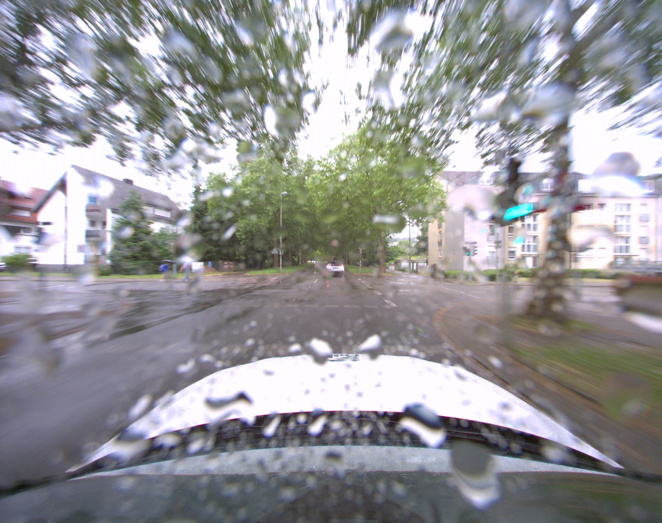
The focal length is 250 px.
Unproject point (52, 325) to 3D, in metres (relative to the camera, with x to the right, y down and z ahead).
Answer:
(-6.68, 1.52, 5.84)

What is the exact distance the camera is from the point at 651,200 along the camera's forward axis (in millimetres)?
30332

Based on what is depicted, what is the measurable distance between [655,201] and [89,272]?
208 ft

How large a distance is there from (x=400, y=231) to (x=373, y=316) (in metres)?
27.8

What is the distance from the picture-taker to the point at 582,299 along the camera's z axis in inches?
424

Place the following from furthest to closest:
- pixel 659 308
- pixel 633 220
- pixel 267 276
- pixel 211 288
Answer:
1. pixel 633 220
2. pixel 267 276
3. pixel 211 288
4. pixel 659 308

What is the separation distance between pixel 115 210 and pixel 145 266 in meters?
7.29

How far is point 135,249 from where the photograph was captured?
87.1 feet

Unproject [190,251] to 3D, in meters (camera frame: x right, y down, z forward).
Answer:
(-19.92, -1.22, 33.98)

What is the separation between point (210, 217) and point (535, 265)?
42.5m

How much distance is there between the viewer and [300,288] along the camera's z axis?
1352cm

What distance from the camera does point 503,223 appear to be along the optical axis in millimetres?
4458

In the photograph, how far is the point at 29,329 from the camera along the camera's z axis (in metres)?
5.44

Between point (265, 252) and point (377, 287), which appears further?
point (265, 252)

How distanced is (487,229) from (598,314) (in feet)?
20.4

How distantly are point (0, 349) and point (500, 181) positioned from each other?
8.98 meters

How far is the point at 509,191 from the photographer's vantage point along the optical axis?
4.35 meters

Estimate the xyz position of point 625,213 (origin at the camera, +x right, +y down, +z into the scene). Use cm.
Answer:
(3544, -566, 3027)

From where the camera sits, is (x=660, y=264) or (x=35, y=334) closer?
(x=35, y=334)

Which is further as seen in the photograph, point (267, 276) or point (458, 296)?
point (267, 276)

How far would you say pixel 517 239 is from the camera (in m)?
4.39

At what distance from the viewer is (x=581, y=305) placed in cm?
926

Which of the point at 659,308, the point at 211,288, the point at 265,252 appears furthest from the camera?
the point at 265,252
